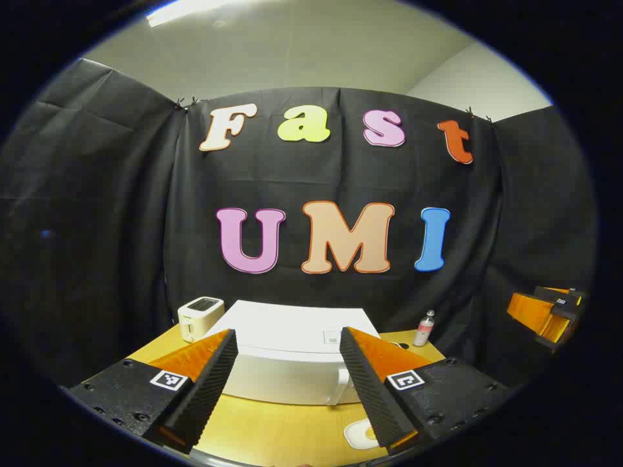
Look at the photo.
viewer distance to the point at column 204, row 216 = 81.3 centimetres.
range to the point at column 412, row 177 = 75.3 centimetres.
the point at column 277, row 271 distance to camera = 77.8 centimetres.
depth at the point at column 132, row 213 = 62.1 centimetres.
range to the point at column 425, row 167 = 74.0 centimetres.
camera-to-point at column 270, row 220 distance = 77.9 centimetres.
